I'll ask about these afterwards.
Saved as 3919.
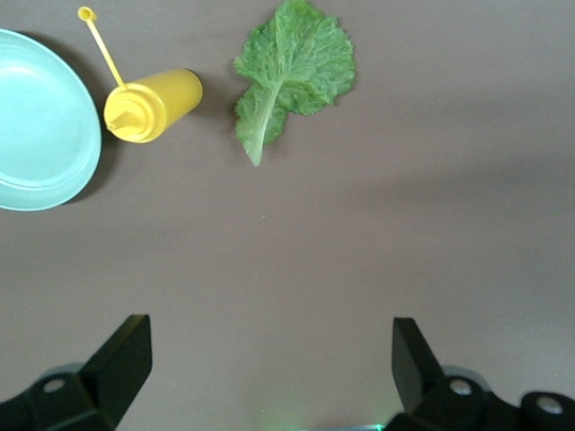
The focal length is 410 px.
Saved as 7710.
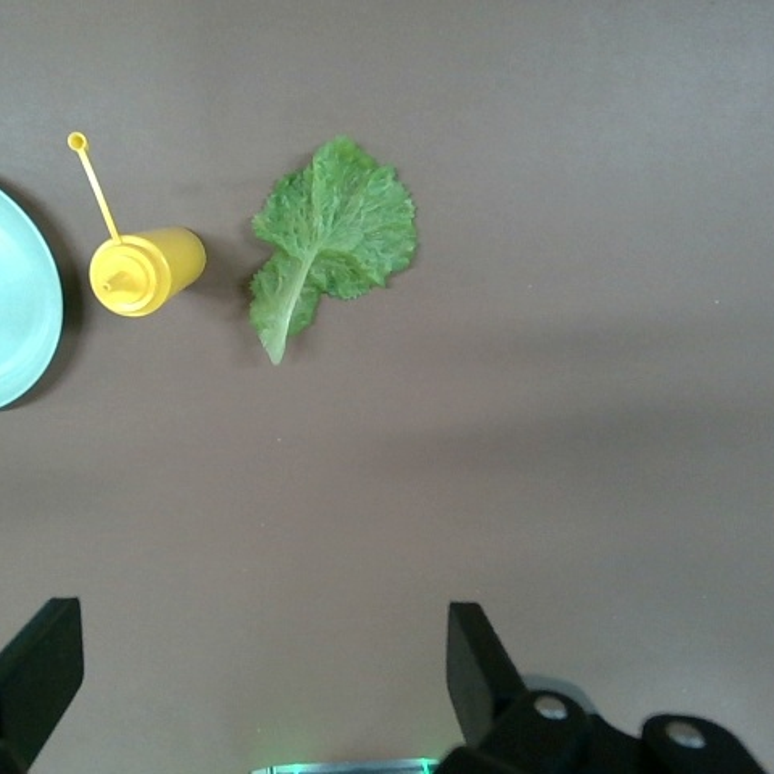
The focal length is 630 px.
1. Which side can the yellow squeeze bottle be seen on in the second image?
left
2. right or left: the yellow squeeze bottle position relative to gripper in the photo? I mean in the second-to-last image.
left
